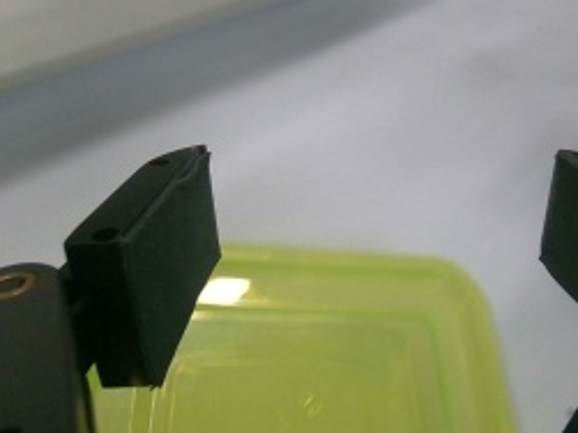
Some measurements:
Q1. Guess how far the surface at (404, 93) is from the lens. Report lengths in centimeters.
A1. The surface at (404, 93) sits about 32.5 centimeters away.

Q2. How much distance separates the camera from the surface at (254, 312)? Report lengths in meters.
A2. I'd estimate 0.182 meters.

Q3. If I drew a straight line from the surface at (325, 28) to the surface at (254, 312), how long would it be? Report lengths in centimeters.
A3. The distance is about 22.8 centimeters.

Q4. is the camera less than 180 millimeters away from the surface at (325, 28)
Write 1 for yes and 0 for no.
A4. 0

